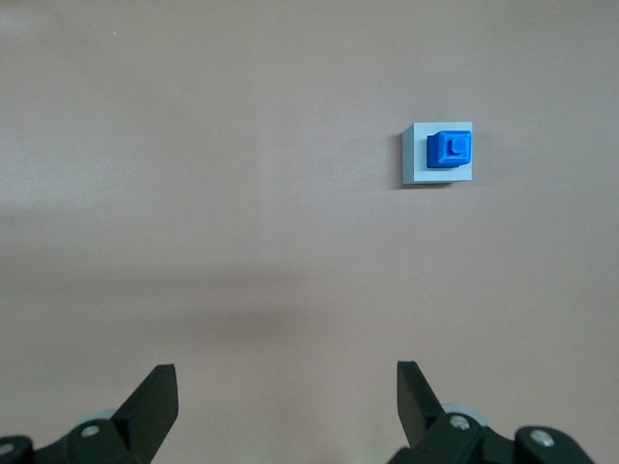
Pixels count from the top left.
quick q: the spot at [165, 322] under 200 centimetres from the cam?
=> yes
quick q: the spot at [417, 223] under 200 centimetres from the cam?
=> yes
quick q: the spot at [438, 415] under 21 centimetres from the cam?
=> yes
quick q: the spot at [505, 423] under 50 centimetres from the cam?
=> no
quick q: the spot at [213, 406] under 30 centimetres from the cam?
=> no
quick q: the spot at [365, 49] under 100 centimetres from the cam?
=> yes
